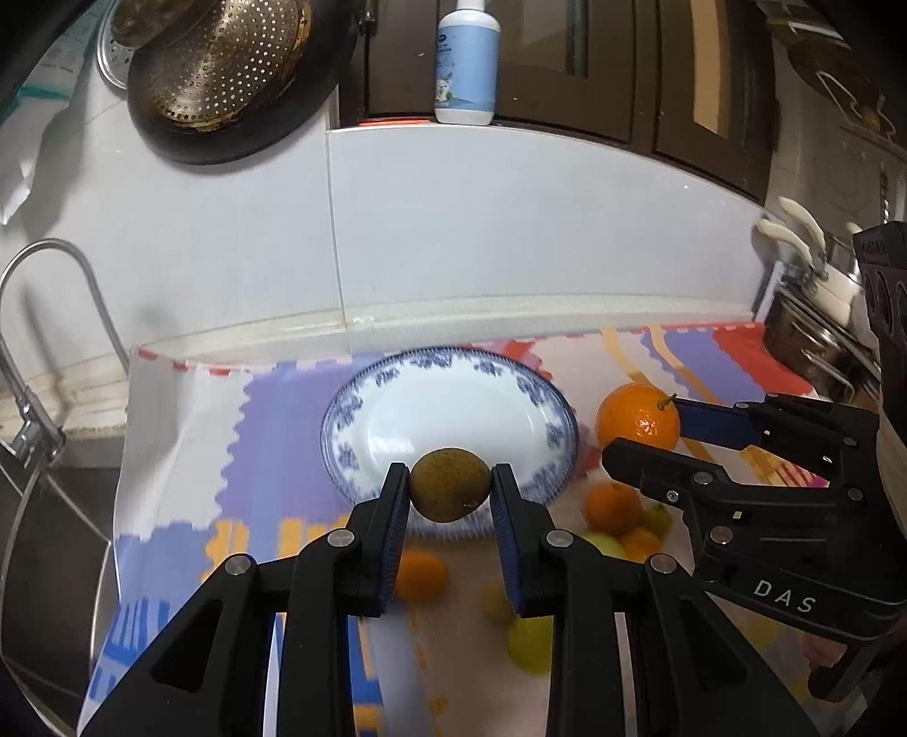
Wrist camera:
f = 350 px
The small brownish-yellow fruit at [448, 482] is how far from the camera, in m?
~0.106 m.
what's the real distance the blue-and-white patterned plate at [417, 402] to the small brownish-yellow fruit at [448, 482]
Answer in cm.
~22.2 cm.
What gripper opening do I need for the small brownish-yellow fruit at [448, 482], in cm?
~2.6 cm.
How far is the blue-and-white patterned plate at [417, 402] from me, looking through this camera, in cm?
~32.5 cm.
